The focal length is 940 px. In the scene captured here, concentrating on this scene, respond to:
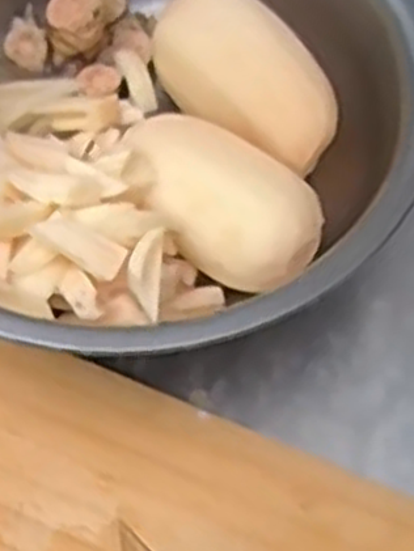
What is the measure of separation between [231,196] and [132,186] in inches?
2.42

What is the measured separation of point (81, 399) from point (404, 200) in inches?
8.41

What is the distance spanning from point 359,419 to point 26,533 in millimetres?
214

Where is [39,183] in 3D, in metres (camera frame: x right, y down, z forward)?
(-0.102, -0.056, 0.576)

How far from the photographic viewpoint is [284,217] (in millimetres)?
574

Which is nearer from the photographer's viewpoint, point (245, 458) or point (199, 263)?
point (245, 458)

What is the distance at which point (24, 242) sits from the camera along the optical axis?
574 millimetres

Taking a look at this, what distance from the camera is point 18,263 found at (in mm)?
558

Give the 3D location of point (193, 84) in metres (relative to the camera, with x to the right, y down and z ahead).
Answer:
(-0.010, -0.127, 0.649)

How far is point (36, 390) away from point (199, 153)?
17.8 cm

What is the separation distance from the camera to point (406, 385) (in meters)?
0.590

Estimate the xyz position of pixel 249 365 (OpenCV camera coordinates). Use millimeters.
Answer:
(26, 57, 598)

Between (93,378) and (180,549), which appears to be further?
(93,378)

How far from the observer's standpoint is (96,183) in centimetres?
58.2

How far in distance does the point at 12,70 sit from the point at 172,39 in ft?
0.406

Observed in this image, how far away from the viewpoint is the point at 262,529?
20.32 inches

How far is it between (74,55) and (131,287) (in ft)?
0.728

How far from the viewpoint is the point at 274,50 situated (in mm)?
625

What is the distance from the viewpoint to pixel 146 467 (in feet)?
1.756

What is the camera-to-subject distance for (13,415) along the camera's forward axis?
0.546 m
